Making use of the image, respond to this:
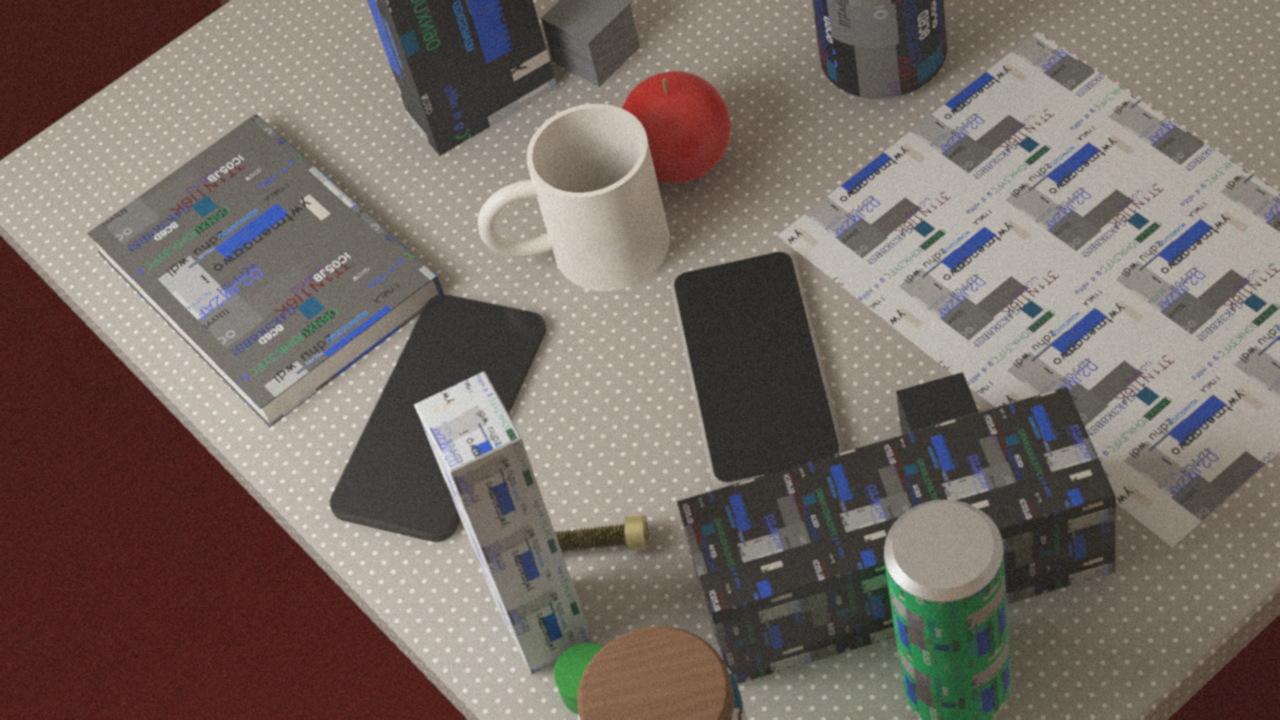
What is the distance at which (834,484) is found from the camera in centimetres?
116.3

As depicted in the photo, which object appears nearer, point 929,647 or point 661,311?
point 929,647

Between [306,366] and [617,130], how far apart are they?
21.8 centimetres

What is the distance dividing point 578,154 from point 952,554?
1.293ft

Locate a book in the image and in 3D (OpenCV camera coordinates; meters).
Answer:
(265, 268), at (-0.217, -0.053, 1.375)

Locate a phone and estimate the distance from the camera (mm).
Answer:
(393, 433), 1305 mm

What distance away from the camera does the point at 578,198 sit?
1.28 meters

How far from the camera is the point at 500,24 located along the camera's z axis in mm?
1385

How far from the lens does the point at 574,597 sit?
117.7 centimetres

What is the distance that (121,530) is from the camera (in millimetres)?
2177

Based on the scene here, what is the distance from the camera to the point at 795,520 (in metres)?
1.16

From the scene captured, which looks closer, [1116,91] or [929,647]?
[929,647]

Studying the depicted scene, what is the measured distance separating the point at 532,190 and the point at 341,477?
0.620 feet

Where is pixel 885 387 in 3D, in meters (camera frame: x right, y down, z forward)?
(0.132, 0.015, 1.281)

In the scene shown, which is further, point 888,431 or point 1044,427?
point 888,431

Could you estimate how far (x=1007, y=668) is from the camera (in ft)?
3.72

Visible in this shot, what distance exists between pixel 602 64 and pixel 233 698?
0.84m

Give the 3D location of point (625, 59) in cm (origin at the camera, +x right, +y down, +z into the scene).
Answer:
(-0.9, -18.4, 145.1)

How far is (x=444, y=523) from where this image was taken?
4.149ft
